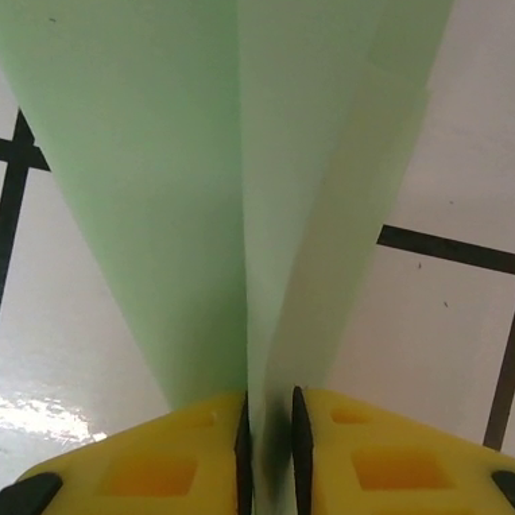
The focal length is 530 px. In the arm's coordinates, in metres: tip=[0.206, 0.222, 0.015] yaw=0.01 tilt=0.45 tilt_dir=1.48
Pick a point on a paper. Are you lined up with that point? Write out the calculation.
Paper: at (216, 55)
Where the gripper would land: (272, 409)
Error right in the picture: about -0.008 m
Error up in the picture: about 0.065 m
Picture right, in the arm's axes = (cos(yaw), sin(yaw)) = (cos(0.01), sin(0.01)) = (1.000, 0.010)
Picture up, in the arm's axes = (-sin(yaw), cos(yaw)) = (-0.010, 1.000)
Move = error right * picture right + error up * picture up = -0.008 * (1.000, 0.010) + 0.065 * (-0.010, 1.000) = (-0.009, 0.065) m
New position = tip + move = (0.206, 0.222) + (-0.009, 0.065) = (0.197, 0.287) m
Length of the move = sqrt((-0.009)^2 + 0.065^2) = 0.066 m
Lined up (within 0.02 m)? 0.066 >= 0.02, so no
